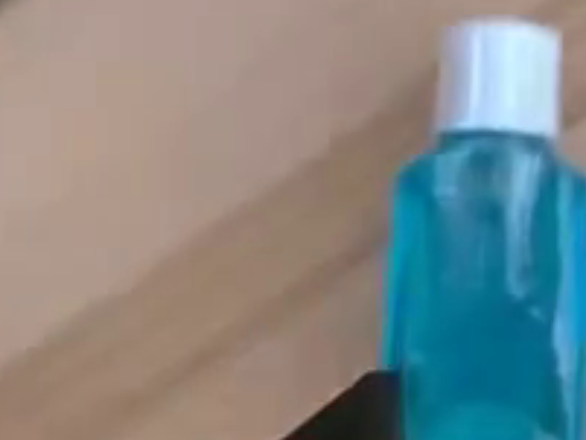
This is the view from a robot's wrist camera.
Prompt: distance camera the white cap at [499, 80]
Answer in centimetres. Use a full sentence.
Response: From where the picture was taken, the white cap at [499, 80] is about 16.5 cm away.

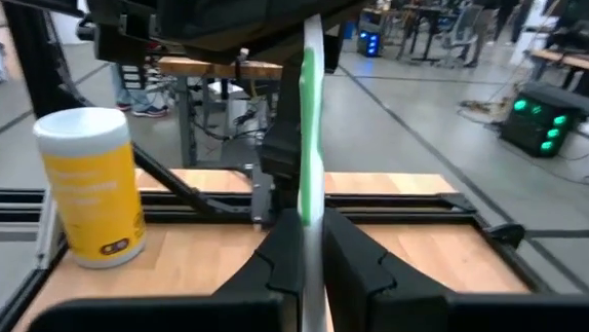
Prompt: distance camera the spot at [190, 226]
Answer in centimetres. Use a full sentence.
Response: From where the picture was taken, the spot at [190, 226] is about 57.9 cm away.

